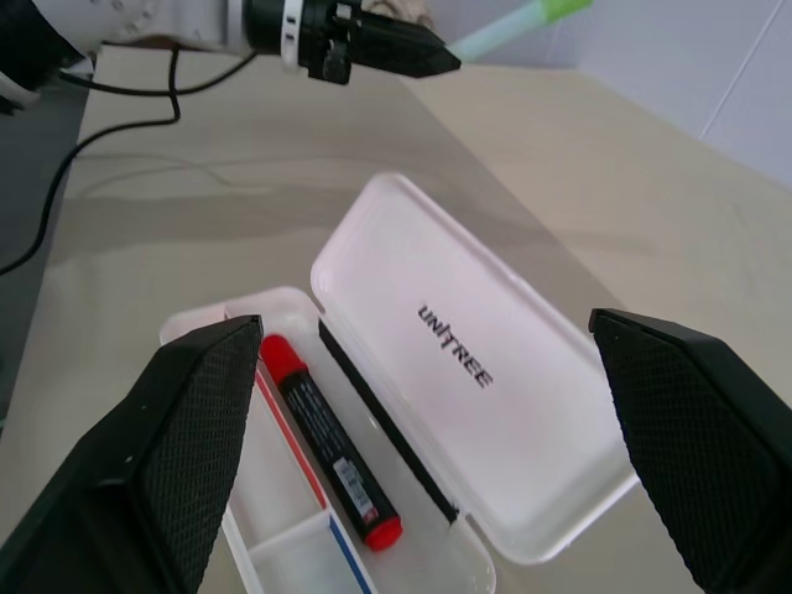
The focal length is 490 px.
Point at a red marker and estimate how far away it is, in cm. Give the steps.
Position in the image: (369, 510)
Edge pixels: (313, 451), (345, 431)
Size in the image = √((345 − 313)² + (451 − 431)²) = 38 px
Real size ≈ 1.7 cm
Distance from the camera = focal length × real size / size in the image = 490 × 1.7 / 38 = 21.9 cm
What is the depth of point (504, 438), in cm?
21.7
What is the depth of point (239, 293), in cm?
31.9
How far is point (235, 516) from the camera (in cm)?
21.5
